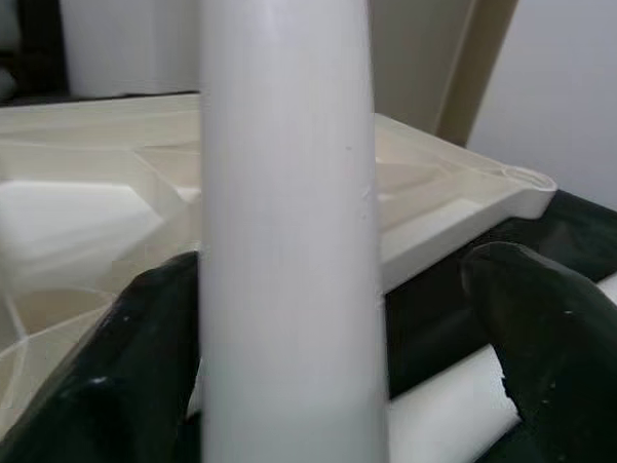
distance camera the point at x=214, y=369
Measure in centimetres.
7.3 centimetres
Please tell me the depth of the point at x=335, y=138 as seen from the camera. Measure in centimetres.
7.5 centimetres
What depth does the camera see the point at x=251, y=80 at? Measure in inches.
2.9 inches
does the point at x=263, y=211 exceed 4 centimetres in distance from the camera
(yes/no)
yes
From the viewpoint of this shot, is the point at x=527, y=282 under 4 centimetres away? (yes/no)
no
